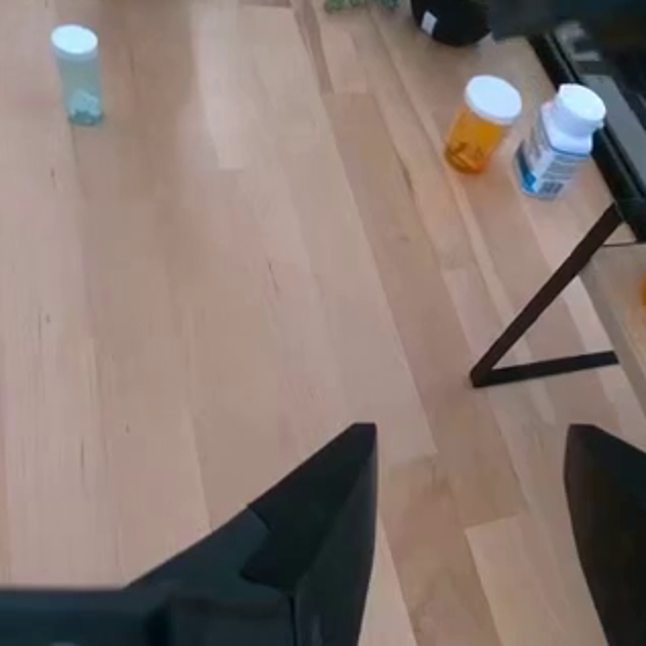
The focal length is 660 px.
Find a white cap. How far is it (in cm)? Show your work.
Pixel: (492, 94)
Edge pixels: (467, 85), (518, 111)
Size in pixels = √((518 − 467)² + (111 − 85)²) = 57 px
Actual size ≈ 4.3 cm
Distance from the camera = focal length × actual size / size in pixels = 660 × 4.3 / 57 = 49.8 cm
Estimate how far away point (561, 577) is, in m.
0.393
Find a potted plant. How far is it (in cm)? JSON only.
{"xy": [451, 17], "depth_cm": 59.4}
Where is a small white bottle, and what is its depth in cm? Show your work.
Pixel: (555, 149)
Edge pixels: (529, 195), (588, 88)
Size in pixels = √((588 − 529)² + (195 − 88)²) = 122 px
Actual size ≈ 9.3 cm
Distance from the camera = focal length × actual size / size in pixels = 660 × 9.3 / 122 = 50.3 cm
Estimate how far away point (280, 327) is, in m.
0.424
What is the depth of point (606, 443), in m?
0.095
